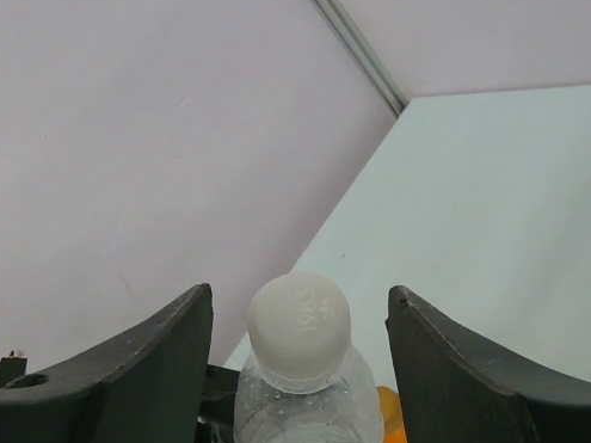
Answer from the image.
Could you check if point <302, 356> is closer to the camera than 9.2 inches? yes
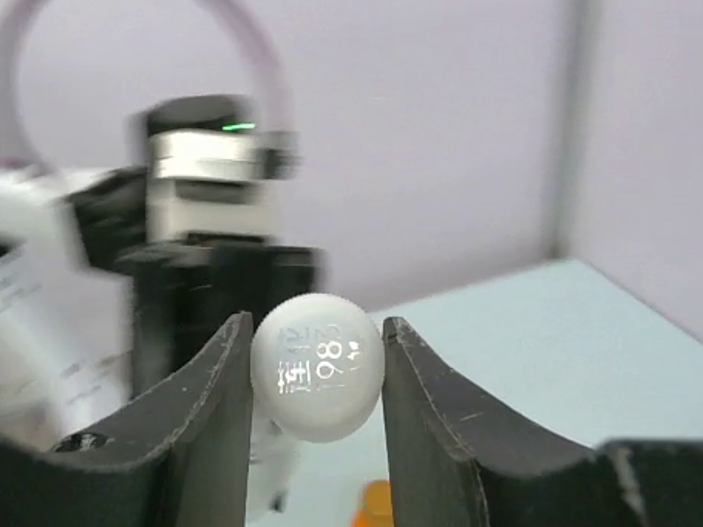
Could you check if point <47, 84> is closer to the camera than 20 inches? no
